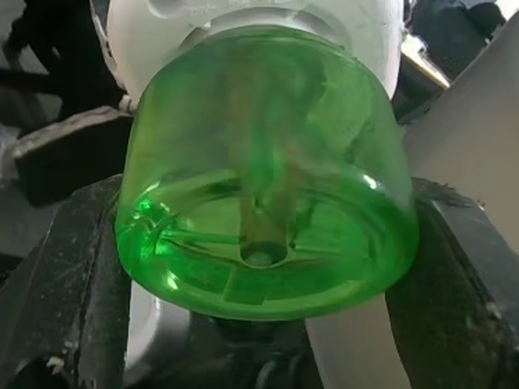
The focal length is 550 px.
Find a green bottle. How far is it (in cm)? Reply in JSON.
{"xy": [267, 209], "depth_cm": 7.1}
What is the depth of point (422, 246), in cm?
7.4
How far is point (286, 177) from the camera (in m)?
0.067
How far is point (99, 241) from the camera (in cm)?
7.1
